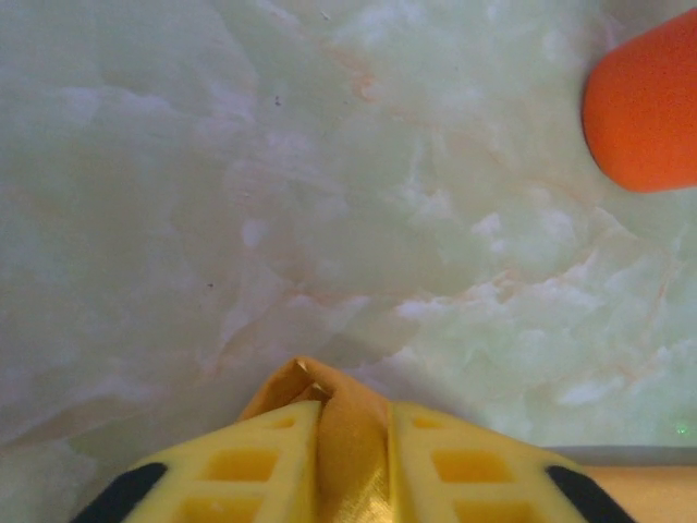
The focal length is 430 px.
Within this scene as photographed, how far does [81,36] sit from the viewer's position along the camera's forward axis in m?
0.092

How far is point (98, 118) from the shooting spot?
94 millimetres

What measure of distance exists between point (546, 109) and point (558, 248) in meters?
0.046

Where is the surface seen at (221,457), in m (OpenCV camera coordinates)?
(-0.021, 0.032, 0.070)

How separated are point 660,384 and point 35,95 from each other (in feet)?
0.698

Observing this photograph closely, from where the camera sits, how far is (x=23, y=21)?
0.089 metres

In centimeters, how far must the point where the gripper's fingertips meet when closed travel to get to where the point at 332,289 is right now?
2.9

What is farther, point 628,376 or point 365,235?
point 628,376

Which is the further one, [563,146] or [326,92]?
[563,146]

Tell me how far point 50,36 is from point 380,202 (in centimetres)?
8.4

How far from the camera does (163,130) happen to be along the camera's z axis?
0.098 metres

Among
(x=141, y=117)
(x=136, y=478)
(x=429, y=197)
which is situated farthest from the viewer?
(x=429, y=197)

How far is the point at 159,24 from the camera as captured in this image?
0.321 feet

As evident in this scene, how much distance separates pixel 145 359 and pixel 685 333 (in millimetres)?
190

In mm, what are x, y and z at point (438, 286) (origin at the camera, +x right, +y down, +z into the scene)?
(26, 7, 125)

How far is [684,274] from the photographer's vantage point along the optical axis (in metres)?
0.164

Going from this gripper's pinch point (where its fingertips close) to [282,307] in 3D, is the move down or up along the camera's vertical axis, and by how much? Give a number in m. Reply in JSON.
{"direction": "up", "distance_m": 0.018}

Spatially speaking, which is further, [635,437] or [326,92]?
[635,437]

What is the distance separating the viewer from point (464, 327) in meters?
0.128

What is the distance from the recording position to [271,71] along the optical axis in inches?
4.22

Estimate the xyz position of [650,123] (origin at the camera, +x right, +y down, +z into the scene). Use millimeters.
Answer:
(89, -41, 125)

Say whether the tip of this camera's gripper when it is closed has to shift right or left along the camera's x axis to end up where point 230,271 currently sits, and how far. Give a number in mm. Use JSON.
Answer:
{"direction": "left", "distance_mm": 30}

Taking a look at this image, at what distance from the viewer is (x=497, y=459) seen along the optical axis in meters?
0.068

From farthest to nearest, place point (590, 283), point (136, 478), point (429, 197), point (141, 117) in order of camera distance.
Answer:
point (590, 283) → point (429, 197) → point (141, 117) → point (136, 478)

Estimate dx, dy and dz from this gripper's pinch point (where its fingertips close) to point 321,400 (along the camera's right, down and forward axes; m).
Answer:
(-0.007, 0.002, 0.002)

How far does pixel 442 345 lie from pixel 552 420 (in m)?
0.051

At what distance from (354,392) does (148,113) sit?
7.8cm
